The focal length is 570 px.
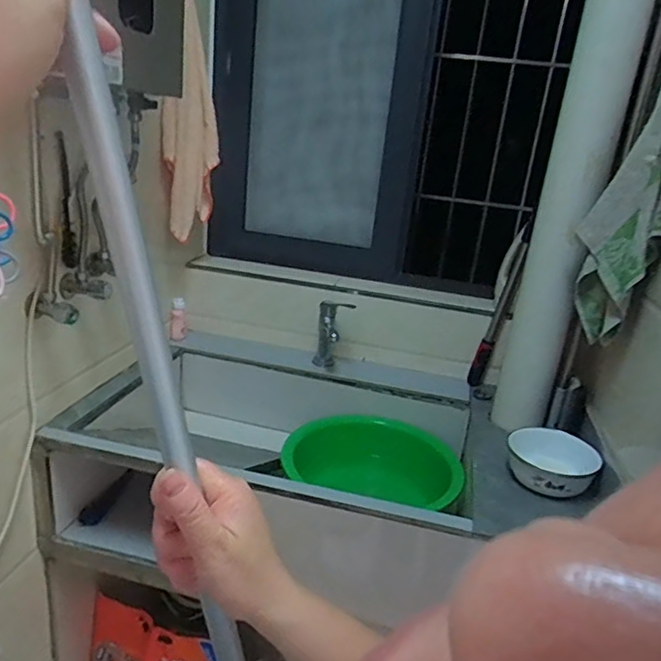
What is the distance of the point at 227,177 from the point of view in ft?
5.134

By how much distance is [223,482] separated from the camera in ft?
1.219

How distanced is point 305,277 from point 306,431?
1.316 feet

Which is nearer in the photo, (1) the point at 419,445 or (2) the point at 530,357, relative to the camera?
(2) the point at 530,357

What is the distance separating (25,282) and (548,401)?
38.80 inches

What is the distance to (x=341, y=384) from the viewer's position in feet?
4.542

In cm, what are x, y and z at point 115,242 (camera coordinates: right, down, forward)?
(-11.6, -4.7, 30.7)

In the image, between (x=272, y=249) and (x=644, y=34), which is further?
(x=272, y=249)

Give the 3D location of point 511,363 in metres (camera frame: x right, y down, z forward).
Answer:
(0.366, 0.066, 1.159)

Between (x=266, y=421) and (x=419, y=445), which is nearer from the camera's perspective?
(x=419, y=445)

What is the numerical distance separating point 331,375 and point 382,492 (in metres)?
0.297

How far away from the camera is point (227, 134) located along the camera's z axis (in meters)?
1.510

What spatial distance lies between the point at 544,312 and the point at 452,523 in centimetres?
43.5

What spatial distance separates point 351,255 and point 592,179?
0.719m

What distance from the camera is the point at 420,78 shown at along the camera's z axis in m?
1.309

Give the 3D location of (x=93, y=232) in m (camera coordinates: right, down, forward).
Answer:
(-0.453, -0.187, 1.092)

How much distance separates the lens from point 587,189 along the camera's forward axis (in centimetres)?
92.3

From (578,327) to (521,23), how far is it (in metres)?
0.855

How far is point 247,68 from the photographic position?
143.4 cm

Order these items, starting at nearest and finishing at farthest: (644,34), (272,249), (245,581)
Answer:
(245,581), (644,34), (272,249)

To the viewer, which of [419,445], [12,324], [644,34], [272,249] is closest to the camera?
[644,34]

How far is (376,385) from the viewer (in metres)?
1.357

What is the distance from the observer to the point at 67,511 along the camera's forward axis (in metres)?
1.109
